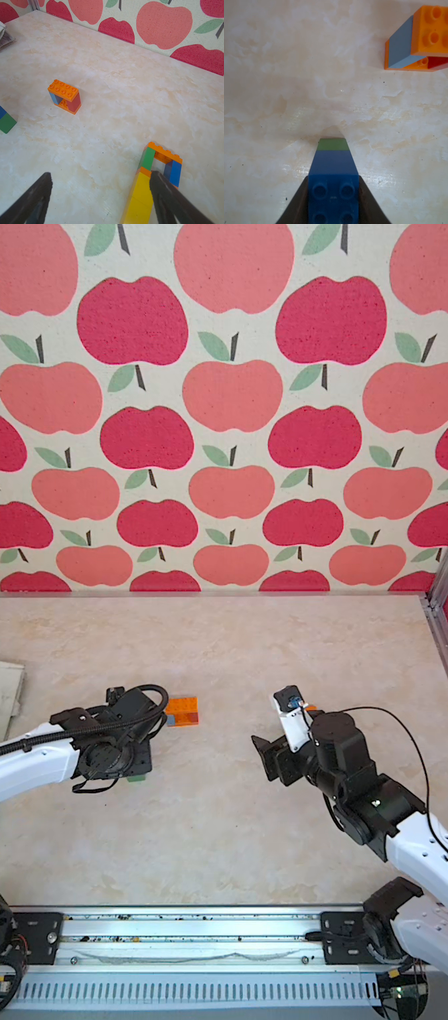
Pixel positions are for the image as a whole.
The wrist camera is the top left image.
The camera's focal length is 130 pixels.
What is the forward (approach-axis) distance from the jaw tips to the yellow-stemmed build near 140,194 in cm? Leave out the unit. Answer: 6.2
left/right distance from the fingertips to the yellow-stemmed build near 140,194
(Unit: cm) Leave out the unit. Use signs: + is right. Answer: 6.6
